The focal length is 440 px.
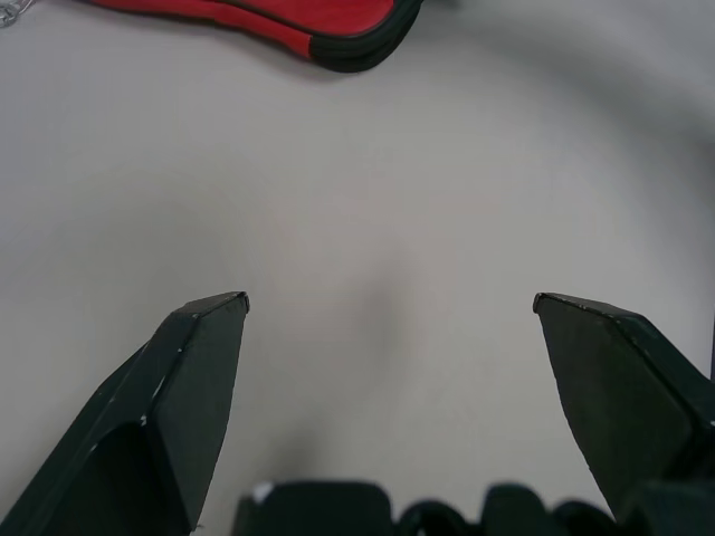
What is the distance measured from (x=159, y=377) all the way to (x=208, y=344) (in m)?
0.014

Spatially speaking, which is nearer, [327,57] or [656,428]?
[656,428]

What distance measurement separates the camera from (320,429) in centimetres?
13.7

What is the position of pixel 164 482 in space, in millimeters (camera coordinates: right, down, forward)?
(-27, 30, 61)

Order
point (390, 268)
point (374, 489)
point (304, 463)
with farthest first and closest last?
1. point (390, 268)
2. point (304, 463)
3. point (374, 489)

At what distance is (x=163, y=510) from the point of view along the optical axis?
64 mm

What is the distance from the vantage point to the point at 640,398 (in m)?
0.067

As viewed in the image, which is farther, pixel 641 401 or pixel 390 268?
pixel 390 268

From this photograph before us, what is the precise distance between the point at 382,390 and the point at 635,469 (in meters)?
0.090

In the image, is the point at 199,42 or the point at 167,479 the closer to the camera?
the point at 167,479

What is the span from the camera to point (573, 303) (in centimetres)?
8.8

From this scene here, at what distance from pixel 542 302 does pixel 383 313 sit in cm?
7.4

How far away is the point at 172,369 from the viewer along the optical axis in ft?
0.212

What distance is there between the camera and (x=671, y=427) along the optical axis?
0.200 feet

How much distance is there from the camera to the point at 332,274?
17.4cm

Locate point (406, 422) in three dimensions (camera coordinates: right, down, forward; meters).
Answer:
(0.016, 0.050, 0.144)

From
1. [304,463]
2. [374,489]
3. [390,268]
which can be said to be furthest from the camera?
[390,268]

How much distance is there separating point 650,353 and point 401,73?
0.210m

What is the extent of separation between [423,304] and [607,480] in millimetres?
101

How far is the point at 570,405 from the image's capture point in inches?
3.40

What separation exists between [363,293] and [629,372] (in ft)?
0.362

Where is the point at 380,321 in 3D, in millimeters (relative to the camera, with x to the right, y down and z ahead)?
(9, 19, 166)

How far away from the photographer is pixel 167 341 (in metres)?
0.070
